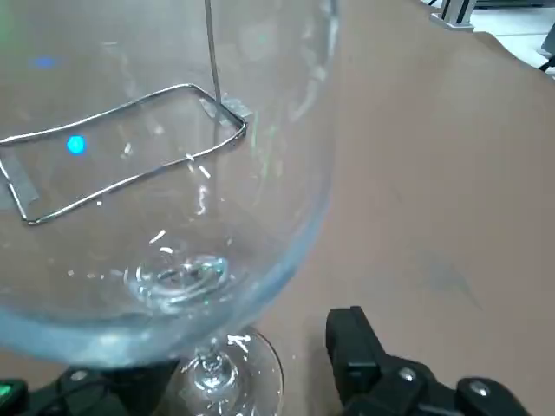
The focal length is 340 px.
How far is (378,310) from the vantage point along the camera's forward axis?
7.84 inches

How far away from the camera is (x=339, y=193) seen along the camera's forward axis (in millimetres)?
271

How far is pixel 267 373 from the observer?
0.17 m

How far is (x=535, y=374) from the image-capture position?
0.17 metres

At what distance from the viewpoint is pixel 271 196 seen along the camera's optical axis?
266 mm

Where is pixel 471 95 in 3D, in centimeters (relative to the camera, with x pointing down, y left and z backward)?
(-14.0, -23.0, -40.0)

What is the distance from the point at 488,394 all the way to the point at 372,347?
34 millimetres

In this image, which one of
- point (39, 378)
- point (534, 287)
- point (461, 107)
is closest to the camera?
point (39, 378)

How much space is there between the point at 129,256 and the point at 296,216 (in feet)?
0.39

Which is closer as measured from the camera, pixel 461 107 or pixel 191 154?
pixel 191 154

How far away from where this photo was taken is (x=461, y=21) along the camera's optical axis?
58.1cm

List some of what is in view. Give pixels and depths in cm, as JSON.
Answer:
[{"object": "bowl", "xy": [166, 191], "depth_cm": 26.2}]

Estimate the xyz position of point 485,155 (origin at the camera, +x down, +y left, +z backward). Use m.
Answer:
(-0.053, -0.194, -0.314)

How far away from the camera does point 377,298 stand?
20.5cm

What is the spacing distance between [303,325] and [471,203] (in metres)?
0.17

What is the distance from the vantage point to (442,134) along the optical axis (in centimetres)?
33.7

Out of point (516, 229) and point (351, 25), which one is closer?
point (516, 229)

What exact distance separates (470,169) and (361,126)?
0.11 meters
